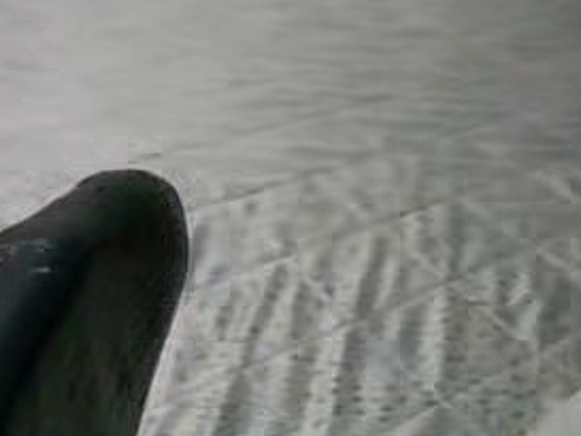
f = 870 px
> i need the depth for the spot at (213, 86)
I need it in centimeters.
96.6
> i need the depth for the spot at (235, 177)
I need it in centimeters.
82.8
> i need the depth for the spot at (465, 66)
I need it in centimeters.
102.5
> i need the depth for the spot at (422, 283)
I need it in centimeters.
71.0
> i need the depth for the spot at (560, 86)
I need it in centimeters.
99.1
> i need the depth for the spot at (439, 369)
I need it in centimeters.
63.7
